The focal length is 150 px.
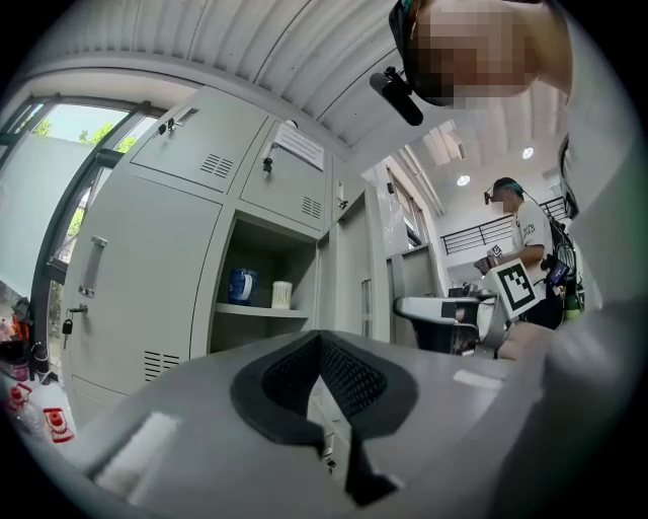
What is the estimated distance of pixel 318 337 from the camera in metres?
0.10

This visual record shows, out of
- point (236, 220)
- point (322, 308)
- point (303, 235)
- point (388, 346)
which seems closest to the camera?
point (388, 346)

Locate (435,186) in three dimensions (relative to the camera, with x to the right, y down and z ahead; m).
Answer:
(4.280, -2.623, 4.617)

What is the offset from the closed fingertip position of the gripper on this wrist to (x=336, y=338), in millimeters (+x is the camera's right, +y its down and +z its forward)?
(3, 2, -14)

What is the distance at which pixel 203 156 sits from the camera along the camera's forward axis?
283mm

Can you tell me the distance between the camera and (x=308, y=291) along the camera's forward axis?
1.493 ft

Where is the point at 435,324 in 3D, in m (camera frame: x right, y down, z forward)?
(0.162, 0.097, 0.175)

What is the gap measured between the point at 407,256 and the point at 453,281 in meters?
6.96

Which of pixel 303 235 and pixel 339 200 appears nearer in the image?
pixel 303 235

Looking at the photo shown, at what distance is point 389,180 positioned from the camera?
259.2 cm

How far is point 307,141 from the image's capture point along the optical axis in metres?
0.55

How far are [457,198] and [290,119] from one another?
22.872ft

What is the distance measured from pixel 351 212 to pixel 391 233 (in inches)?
26.63

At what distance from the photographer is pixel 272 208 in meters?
0.38

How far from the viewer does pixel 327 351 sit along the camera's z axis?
9.5 centimetres

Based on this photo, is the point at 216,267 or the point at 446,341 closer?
the point at 446,341

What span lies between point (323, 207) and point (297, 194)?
105 millimetres

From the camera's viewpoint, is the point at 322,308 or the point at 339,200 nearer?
the point at 322,308

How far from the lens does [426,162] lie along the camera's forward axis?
3885 mm

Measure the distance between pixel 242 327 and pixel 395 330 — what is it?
1.972ft

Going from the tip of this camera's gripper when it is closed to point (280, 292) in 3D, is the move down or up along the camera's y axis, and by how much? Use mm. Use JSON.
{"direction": "down", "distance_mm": 46}

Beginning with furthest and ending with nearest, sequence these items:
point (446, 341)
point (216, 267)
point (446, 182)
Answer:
point (446, 182) > point (216, 267) > point (446, 341)

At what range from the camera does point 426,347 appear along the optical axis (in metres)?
0.18

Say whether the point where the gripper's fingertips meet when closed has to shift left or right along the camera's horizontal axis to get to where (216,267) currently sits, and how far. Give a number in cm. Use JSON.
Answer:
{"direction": "left", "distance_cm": 21.6}

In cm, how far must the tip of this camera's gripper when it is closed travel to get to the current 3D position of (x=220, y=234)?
29.9

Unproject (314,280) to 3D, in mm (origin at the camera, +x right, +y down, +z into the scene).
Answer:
(-19, 70, 441)

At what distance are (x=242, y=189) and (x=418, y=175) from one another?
18.914ft
